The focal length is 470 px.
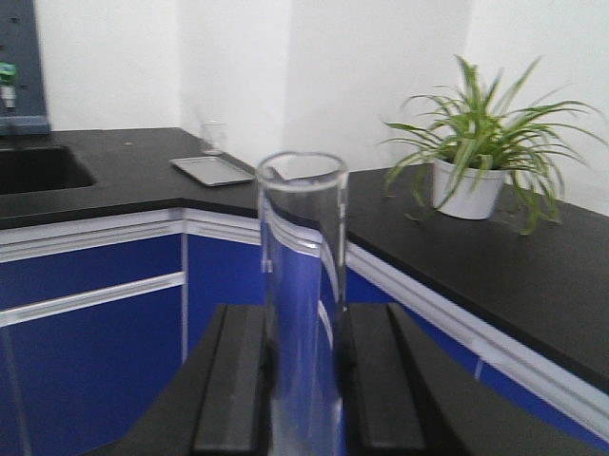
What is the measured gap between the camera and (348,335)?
10.0 cm

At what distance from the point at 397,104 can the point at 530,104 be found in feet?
1.271

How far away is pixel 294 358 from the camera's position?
3.90 inches

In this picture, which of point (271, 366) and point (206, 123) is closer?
point (271, 366)

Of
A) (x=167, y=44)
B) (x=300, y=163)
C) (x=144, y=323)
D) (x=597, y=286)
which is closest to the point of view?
(x=300, y=163)

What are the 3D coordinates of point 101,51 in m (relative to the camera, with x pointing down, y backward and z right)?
(-0.528, -1.547, -0.665)

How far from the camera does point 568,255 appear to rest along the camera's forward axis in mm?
983

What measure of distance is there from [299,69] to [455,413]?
121.4 centimetres

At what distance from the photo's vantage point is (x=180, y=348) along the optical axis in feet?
4.174

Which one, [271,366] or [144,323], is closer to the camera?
[271,366]

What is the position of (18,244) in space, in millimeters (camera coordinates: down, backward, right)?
(66, -953, -578)

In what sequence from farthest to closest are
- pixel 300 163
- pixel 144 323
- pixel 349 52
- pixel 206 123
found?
1. pixel 206 123
2. pixel 349 52
3. pixel 144 323
4. pixel 300 163

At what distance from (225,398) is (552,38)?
151.9 centimetres

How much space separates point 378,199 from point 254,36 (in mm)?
558

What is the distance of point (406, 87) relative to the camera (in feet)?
4.795

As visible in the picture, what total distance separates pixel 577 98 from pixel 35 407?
1.582 metres

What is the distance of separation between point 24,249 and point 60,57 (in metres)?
0.797

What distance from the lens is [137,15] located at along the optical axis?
1.568 meters

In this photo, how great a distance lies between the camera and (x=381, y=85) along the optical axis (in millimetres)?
1394

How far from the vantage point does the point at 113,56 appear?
61.94 inches

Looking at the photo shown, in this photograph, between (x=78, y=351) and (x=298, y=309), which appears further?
(x=78, y=351)

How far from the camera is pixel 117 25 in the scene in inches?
60.84

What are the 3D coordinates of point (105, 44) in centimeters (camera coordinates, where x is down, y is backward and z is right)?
(-55.2, -154.4, -65.2)
